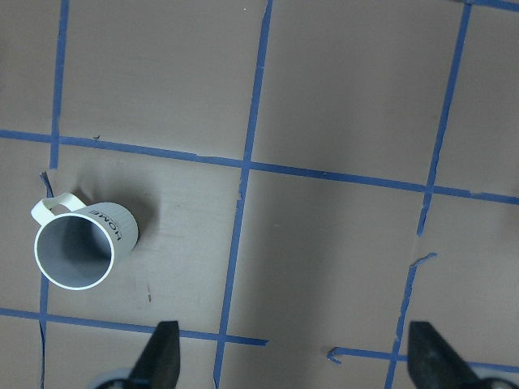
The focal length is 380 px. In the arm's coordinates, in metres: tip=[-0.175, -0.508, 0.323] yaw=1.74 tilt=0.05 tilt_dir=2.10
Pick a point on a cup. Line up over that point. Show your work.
Cup: at (79, 243)
Where the gripper would land: (262, 215)
Error right in the picture ≈ -0.233 m
Error up in the picture ≈ -0.027 m
Picture right, in the arm's axes = (cos(yaw), sin(yaw)) = (cos(1.74), sin(1.74)) = (-0.168, 0.986)
Picture up, in the arm's axes = (-sin(yaw), cos(yaw)) = (-0.986, -0.168)
Move = error right × picture right + error up × picture up = -0.233 × (-0.168, 0.986) + (-0.027) × (-0.986, -0.168) = (0.066, -0.225) m
Target = tip + move = (-0.175, -0.508) + (0.066, -0.225) = (-0.109, -0.733) m
Distance to move = √(0.066² + (-0.225)²) = 0.234 m
Lined up before the move (within 0.02 m)? 0.234 ≥ 0.02, so no
